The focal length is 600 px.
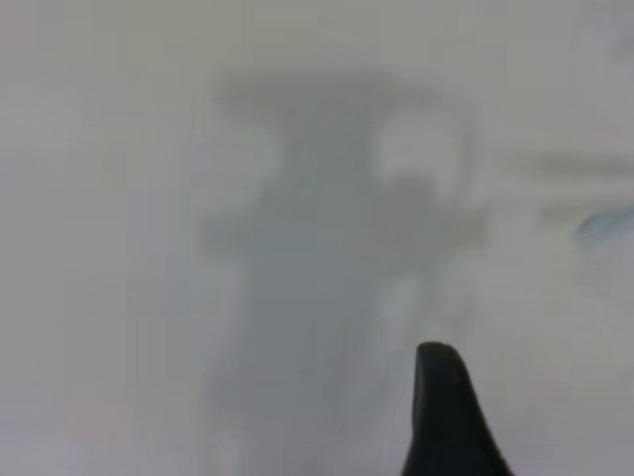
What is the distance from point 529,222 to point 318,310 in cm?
12.9

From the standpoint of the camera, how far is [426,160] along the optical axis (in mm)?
339

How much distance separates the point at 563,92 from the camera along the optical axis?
1.084 ft

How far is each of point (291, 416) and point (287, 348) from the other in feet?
0.141

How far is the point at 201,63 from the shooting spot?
0.337m

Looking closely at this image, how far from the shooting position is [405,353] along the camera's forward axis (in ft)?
1.171

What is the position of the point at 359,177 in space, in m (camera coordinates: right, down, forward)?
(0.020, -0.038, 0.342)

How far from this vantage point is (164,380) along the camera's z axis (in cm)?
36.7

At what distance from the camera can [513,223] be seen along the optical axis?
0.342 metres

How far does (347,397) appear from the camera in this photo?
0.363 metres

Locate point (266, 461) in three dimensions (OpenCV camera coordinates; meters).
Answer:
(-0.035, 0.133, 0.373)

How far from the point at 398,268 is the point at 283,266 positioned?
0.218ft

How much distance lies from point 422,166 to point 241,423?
0.188 meters

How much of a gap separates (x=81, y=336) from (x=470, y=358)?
230 millimetres

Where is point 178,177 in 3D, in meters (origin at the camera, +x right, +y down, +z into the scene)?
(-0.083, -0.039, 0.346)

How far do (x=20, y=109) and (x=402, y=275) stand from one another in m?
0.236

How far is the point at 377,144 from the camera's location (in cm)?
33.9

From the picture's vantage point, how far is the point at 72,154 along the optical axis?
1.139 ft
